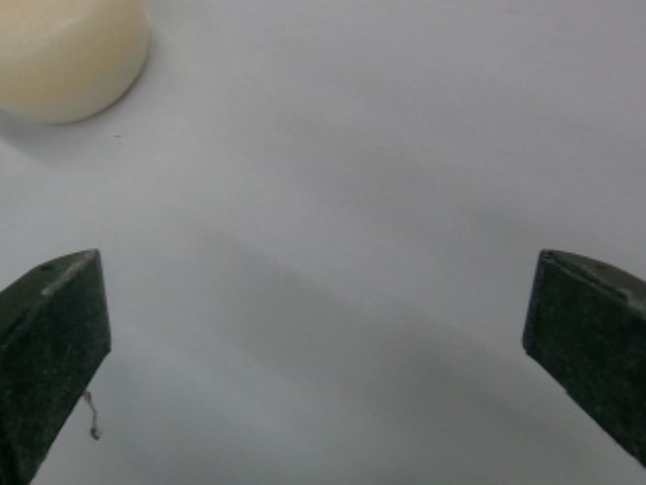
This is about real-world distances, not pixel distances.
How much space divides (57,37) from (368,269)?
11.4cm

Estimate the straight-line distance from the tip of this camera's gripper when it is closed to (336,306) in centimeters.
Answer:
2.0

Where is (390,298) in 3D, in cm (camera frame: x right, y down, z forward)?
(1.9, 1.6, 13.0)

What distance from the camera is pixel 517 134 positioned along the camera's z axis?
149 millimetres

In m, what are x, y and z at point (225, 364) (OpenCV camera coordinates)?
(-0.028, 0.034, 0.121)

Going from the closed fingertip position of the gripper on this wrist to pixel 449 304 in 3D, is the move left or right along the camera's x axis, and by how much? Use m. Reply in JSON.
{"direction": "right", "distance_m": 0.038}

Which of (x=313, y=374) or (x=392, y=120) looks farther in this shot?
(x=392, y=120)

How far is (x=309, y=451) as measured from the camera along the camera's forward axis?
0.376 feet

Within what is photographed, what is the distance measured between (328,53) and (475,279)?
0.093 meters

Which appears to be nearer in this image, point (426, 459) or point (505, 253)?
point (426, 459)

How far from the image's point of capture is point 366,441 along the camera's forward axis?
0.381 feet

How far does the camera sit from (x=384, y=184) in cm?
14.2

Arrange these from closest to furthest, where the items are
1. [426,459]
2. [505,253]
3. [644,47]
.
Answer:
[426,459], [505,253], [644,47]

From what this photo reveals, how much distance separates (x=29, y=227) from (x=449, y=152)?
13.9 cm

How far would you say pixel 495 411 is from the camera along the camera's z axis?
4.74 inches

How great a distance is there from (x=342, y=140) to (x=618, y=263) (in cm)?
8.9

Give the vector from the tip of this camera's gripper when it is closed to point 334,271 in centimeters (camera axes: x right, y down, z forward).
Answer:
(0.5, 0.2, 1.9)

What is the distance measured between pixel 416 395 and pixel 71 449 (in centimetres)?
9.5

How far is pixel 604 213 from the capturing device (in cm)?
14.1

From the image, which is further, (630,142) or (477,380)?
(630,142)

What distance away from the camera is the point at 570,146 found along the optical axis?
0.148 m

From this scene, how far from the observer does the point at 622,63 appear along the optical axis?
0.524 ft

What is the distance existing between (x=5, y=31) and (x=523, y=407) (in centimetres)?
17.9

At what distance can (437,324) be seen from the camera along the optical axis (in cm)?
12.8

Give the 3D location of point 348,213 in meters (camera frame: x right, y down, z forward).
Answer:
(0.007, -0.009, 0.138)

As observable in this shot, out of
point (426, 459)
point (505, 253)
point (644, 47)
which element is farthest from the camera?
point (644, 47)

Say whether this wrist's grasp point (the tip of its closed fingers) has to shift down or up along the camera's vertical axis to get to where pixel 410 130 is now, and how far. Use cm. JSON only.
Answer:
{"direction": "up", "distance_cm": 4.4}
